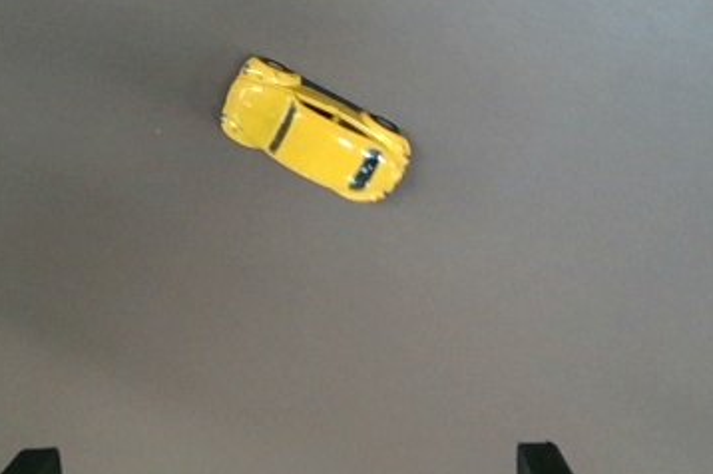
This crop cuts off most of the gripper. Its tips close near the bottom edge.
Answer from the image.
> Fingertips: closer than 140 millimetres to the yellow beetle car? Write 1 for yes and 0 for no.
0
